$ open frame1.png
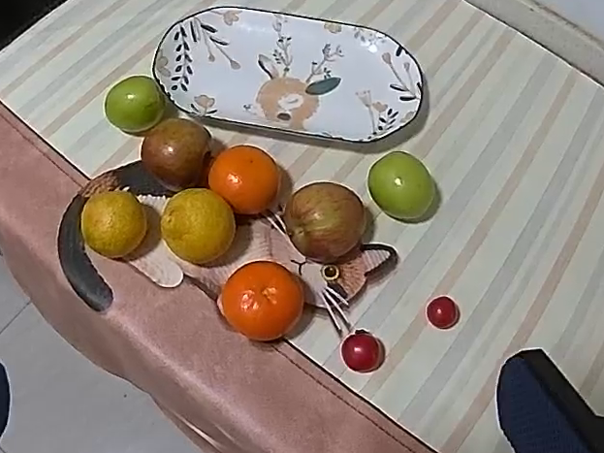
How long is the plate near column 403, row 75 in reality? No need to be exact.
about 287 mm
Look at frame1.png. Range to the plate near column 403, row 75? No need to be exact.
about 614 mm
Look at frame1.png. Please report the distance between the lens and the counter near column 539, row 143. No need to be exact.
about 594 mm
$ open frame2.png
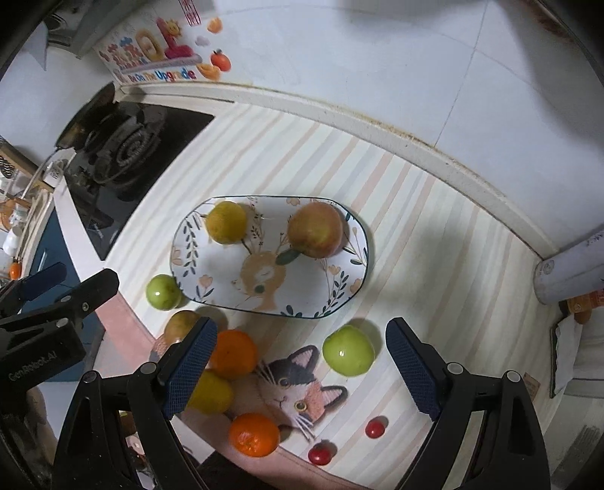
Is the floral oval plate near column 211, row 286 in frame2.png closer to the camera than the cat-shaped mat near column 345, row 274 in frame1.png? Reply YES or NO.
YES
